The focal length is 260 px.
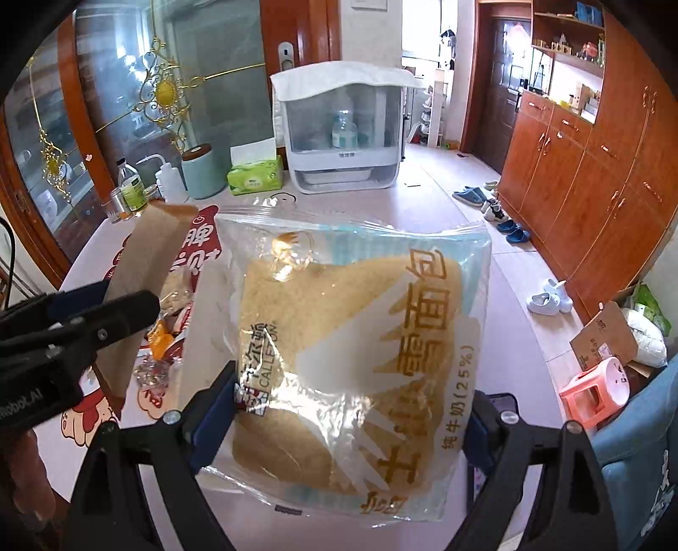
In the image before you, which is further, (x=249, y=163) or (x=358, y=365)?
(x=249, y=163)

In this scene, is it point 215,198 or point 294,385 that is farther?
point 215,198

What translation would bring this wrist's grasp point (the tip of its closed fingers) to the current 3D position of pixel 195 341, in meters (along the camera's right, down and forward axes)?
(-0.169, 0.021, 0.134)

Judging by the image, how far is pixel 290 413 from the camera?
8.4 centimetres

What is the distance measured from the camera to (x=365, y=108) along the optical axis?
43.1 centimetres

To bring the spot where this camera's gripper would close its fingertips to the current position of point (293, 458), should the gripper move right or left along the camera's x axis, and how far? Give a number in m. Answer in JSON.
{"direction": "left", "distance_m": 0.018}

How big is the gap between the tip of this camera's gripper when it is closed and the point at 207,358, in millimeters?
226

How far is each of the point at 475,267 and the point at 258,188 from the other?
1.986ft

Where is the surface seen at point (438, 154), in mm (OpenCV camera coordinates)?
(1117, -1563, 2491)

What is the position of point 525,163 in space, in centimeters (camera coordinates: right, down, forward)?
(137.0, -94.8, 137.0)

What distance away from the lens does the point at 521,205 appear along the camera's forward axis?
1555 millimetres

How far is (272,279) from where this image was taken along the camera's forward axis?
0.10m

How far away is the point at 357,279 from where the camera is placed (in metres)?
0.09

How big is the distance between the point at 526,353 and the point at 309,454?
1.237ft

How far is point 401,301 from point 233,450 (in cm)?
9.0

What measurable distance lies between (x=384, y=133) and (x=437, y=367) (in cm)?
53.5

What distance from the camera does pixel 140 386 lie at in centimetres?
29.1

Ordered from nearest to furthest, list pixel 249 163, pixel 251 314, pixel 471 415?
pixel 471 415
pixel 251 314
pixel 249 163

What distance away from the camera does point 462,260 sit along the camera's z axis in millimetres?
90

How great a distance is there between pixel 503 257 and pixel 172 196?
1.77 meters

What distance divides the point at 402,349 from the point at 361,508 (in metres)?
0.07

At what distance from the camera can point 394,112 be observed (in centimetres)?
43.2

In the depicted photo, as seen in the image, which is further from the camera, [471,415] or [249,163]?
[249,163]

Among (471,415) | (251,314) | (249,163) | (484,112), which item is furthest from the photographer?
(484,112)

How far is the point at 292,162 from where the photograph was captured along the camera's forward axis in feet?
1.62

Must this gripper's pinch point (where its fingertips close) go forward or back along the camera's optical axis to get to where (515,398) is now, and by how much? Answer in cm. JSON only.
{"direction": "forward", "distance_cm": 13.1}

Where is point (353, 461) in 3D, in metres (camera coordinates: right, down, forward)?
(0.005, 0.059, 0.076)
